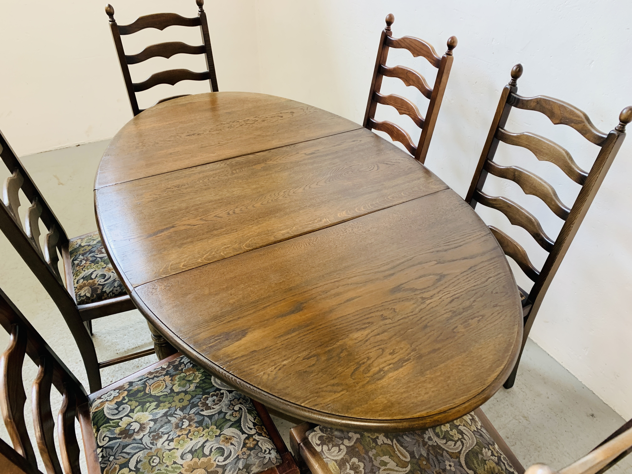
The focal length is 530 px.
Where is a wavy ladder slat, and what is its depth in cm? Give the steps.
Position in the image: (560, 115)
Endpoints: (512, 93), (606, 135)
Size in the image = √((606 - 512)² + (135 - 93)²) = 103 px
Physical size ≈ 30.9 cm
Distance = focal length · physical size / size in the image = 530 · 30.9 / 103 = 159.0 cm
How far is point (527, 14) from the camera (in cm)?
191.4
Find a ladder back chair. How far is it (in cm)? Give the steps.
Position in the image: (412, 81)
Endpoints: (393, 16), (409, 152)
Size in the image = √((409 - 393)² + (152 - 16)²) = 137 px
Physical size ≈ 53.4 cm
Distance = focal length · physical size / size in the image = 530 · 53.4 / 137 = 206.6 cm
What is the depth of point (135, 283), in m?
1.37
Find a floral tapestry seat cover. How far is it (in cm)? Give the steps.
Position in the image: (93, 270)
Endpoints: (81, 236), (102, 299)
Size in the image = √((102 - 81)² + (299 - 236)²) = 66 px
Physical size ≈ 23.4 cm
Distance = focal length · physical size / size in the image = 530 · 23.4 / 66 = 187.9 cm
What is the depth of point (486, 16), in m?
2.06
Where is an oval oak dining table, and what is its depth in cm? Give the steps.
Position in the image: (306, 263)
Endpoints: (107, 149), (505, 373)
Size in the image = √((505 - 107)² + (373 - 149)²) = 457 px
Physical size ≈ 126.1 cm
Distance = focal length · physical size / size in the image = 530 · 126.1 / 457 = 146.2 cm
